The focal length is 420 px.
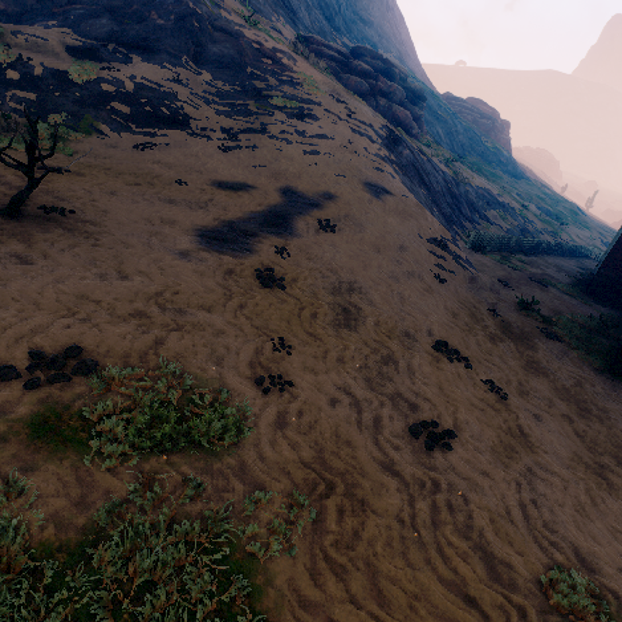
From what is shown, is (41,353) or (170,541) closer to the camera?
(170,541)

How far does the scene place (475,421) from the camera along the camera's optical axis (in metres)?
6.68

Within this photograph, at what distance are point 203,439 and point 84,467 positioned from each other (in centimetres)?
107

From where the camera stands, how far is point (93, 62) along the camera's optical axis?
17.3m

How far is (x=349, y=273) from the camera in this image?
10337mm

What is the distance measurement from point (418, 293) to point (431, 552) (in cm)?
742

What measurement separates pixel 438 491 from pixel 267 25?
3132cm

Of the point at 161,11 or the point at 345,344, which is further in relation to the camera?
the point at 161,11

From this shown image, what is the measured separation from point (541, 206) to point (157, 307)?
55324 millimetres

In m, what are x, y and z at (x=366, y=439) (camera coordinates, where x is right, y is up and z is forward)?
(0.69, -1.60, 5.36)

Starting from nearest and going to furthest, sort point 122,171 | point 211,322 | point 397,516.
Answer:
1. point 397,516
2. point 211,322
3. point 122,171

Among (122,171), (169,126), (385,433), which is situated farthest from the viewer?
(169,126)

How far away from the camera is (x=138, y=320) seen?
596 cm

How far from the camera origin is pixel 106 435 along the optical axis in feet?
13.4

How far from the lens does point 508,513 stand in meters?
5.09

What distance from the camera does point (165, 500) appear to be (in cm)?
368

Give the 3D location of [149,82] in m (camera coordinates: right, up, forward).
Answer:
(-6.47, 9.13, 16.56)

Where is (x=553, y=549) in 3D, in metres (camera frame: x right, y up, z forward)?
(2.65, -2.60, 4.78)

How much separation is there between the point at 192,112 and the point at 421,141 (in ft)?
77.2

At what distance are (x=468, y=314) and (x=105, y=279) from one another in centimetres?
883

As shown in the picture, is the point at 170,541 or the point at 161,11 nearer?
the point at 170,541

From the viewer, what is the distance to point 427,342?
868 centimetres

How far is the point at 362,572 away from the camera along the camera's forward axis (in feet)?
12.3
